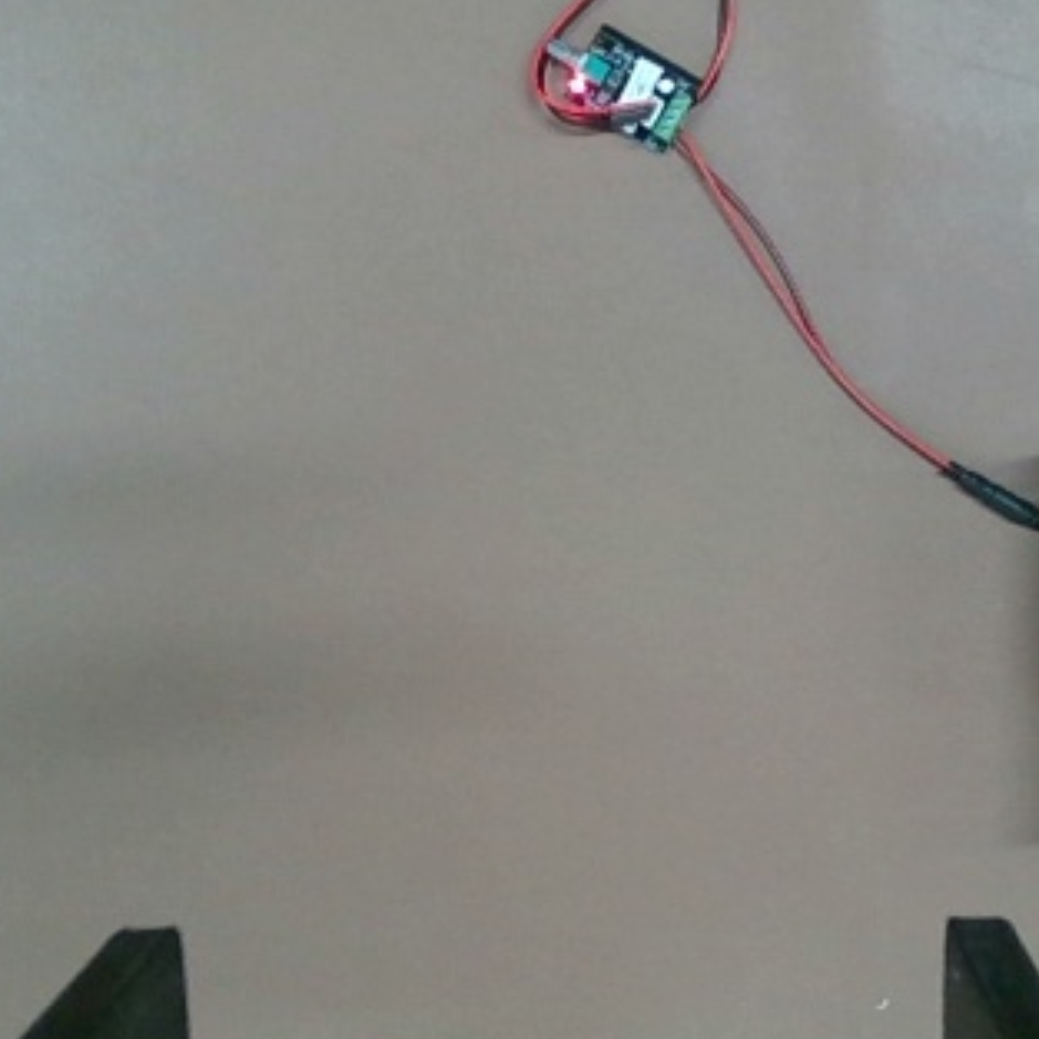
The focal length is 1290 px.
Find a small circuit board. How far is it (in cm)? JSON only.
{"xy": [625, 78], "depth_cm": 54.2}
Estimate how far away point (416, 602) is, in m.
0.588
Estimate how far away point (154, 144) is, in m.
0.550
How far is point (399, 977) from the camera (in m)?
0.618
